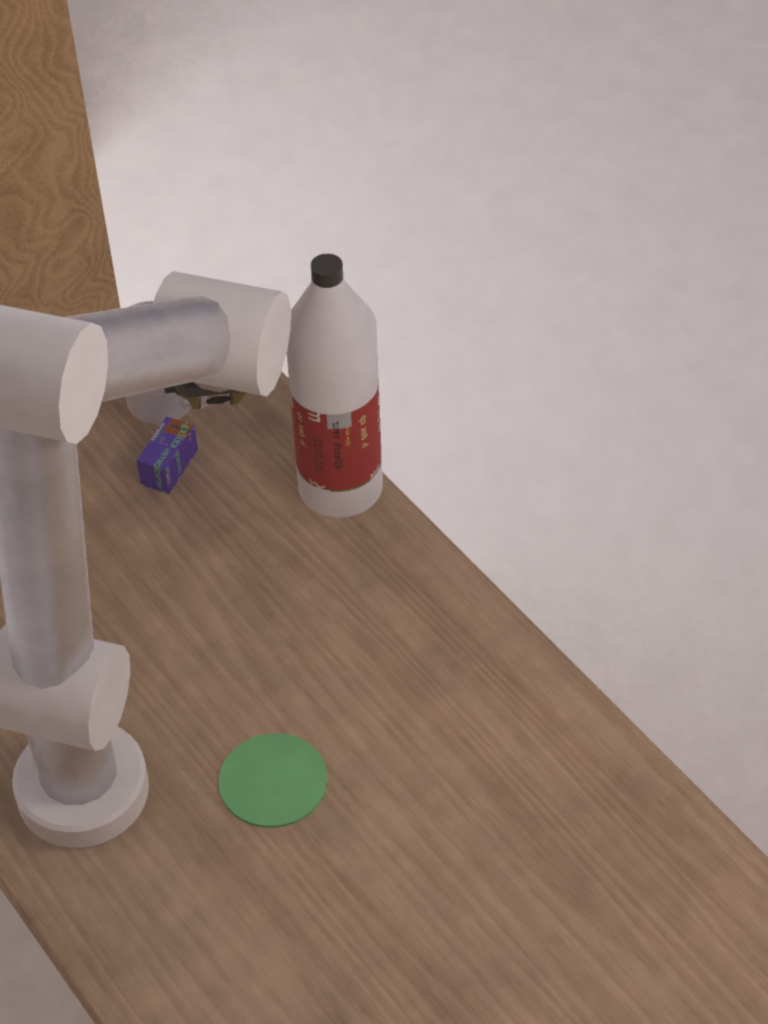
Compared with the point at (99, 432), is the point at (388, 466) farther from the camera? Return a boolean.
true
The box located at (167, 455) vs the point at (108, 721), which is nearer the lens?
point at (108, 721)
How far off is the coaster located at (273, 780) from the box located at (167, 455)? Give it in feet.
1.3
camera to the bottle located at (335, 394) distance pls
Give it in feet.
6.2
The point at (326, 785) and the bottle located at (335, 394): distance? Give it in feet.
1.2
